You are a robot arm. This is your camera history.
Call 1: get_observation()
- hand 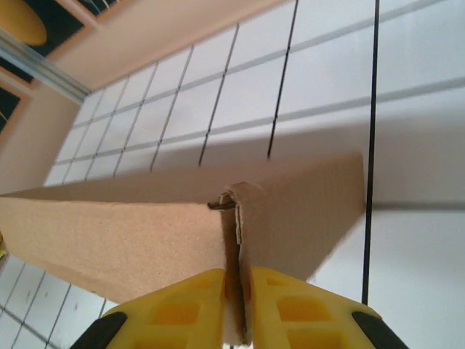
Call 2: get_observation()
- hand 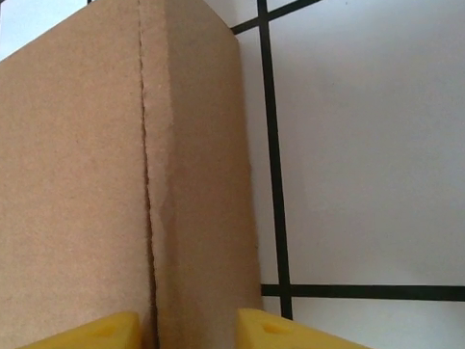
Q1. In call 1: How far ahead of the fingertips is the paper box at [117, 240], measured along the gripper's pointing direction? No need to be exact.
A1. roughly 36 millimeters

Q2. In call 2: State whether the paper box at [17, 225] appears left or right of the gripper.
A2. left

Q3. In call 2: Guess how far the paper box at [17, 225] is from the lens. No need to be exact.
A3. roughly 132 millimeters

